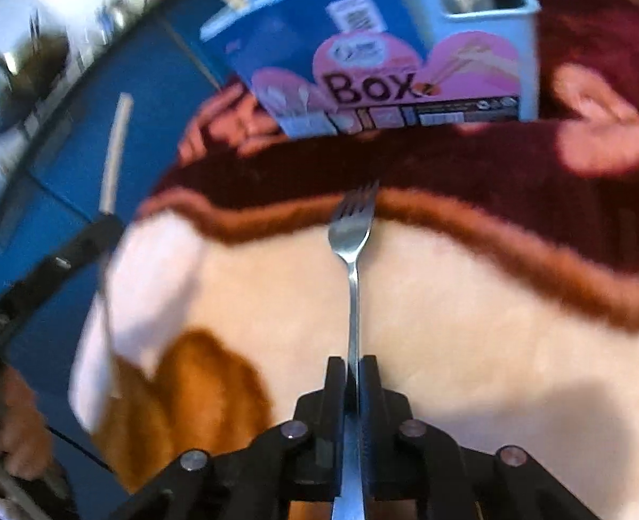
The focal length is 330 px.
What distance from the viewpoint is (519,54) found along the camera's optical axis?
0.112 meters

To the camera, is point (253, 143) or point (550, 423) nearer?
point (550, 423)

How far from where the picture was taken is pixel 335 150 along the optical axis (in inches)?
7.94

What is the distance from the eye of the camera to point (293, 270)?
0.169 m

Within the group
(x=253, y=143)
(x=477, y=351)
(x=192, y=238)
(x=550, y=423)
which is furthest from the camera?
(x=253, y=143)

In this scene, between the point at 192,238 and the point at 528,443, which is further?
the point at 192,238

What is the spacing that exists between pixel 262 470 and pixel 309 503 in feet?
0.238

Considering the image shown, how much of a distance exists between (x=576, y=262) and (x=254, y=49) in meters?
0.188

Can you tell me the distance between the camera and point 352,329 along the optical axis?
0.133m

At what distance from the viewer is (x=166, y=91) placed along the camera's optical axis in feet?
1.742

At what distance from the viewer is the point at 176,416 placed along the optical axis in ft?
0.541

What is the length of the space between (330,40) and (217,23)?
67mm

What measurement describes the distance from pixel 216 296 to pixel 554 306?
177mm

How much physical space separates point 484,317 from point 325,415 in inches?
2.80

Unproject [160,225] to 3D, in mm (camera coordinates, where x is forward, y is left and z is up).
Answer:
(274, 146, 33)

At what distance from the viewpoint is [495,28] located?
0.103 metres

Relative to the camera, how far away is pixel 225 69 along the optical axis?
57.5 cm

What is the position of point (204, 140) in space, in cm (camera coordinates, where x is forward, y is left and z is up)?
(33.7, 13.2, 13.6)

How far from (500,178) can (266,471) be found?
15.2cm

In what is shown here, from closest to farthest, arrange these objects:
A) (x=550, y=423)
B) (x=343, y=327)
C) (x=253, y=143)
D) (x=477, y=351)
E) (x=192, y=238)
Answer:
1. (x=550, y=423)
2. (x=477, y=351)
3. (x=343, y=327)
4. (x=192, y=238)
5. (x=253, y=143)

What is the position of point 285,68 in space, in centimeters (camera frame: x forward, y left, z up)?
(15.9, 2.1, 10.7)

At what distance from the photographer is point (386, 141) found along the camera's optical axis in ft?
0.608

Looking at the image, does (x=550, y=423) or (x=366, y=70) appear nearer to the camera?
(x=550, y=423)
